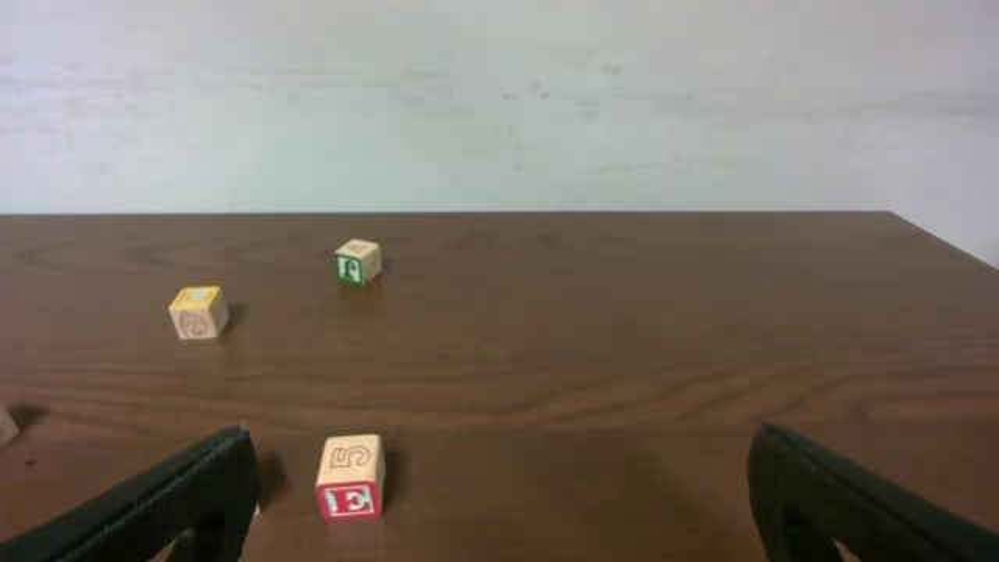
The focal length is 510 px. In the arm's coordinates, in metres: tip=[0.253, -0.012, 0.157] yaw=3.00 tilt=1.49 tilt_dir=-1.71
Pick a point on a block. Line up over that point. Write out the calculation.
Block: pixel (351, 465)
Going straight down, the gripper lands: below the image
Offset right in the image ≈ -0.076 m
Offset up in the image ≈ 0.115 m
Image right, in the arm's axes = (cos(yaw), sin(yaw)) = (cos(3.00), sin(3.00)) = (-0.990, 0.141)
Image up, in the arm's axes = (-sin(yaw), cos(yaw)) = (-0.141, -0.990)
Move = offset right * image right + offset up * image up = -0.076 * (-0.990, 0.141) + 0.115 * (-0.141, -0.990) = (0.059, -0.125) m
Target = tip + move = (0.253, -0.012) + (0.059, -0.125) = (0.312, -0.137) m
Length of the move = sqrt(0.059^2 + (-0.125)^2) = 0.138 m
Lined up before moving (within 0.02 m)? 0.138 >= 0.02, so no
